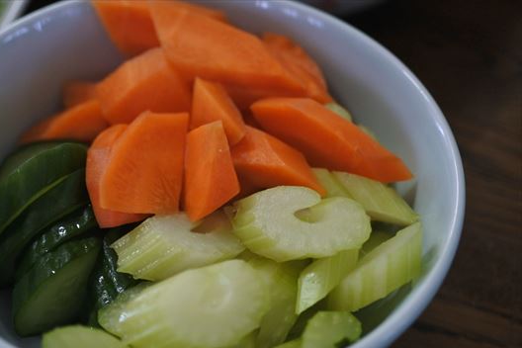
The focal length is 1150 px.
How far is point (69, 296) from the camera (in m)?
0.287
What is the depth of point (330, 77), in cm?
32.9
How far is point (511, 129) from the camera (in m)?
0.361
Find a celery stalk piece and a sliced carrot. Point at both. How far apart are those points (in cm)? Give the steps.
Celery stalk piece: at (299, 223), depth: about 27.7 cm
Sliced carrot: at (328, 139), depth: about 29.8 cm
Difference in the image plane: about 2.3 cm
Depth difference = 29.8 - 27.7 = 2.1 cm
Total distance = sqrt(difference in the image plane^2 + depth difference^2) = sqrt(2.3^2 + 2.1^2) = 3.1 cm
